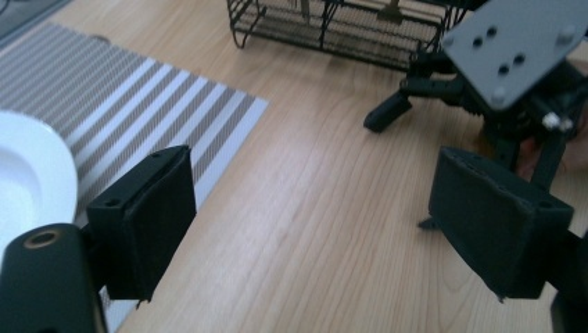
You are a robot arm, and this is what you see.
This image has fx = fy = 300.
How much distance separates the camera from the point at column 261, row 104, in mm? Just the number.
293
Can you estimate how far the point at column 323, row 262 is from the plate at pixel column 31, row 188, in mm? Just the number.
233
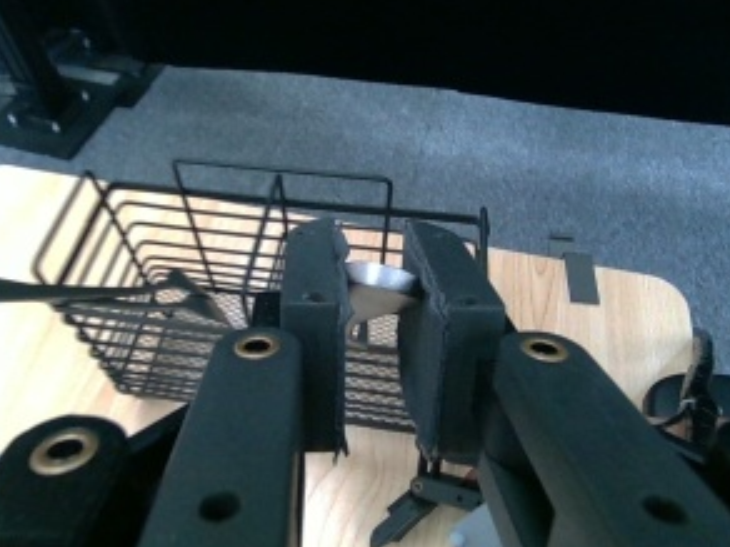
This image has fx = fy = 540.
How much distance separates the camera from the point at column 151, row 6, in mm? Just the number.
1053
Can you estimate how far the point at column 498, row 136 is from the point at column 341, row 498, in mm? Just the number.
1202
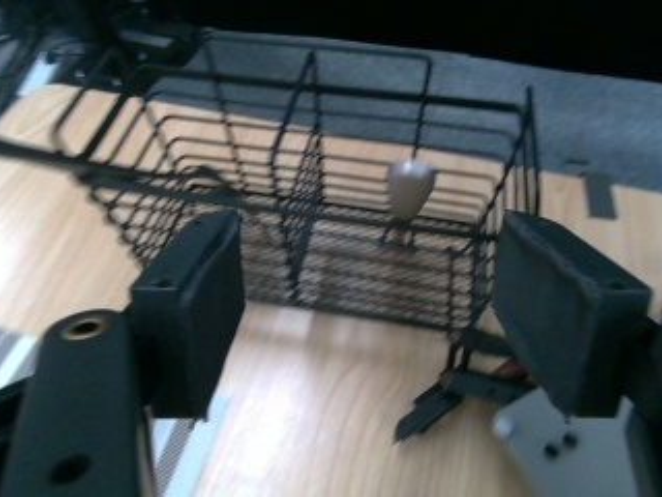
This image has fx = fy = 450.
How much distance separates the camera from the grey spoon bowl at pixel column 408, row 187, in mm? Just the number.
227
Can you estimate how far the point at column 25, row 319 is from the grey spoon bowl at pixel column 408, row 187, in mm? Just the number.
269
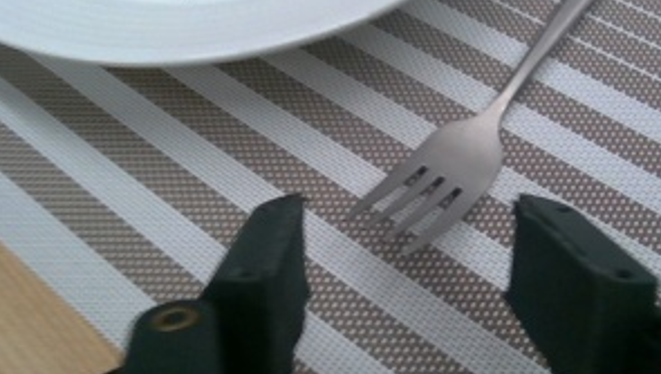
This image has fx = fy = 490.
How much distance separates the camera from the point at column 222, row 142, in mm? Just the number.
155
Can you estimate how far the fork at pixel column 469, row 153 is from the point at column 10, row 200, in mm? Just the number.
138
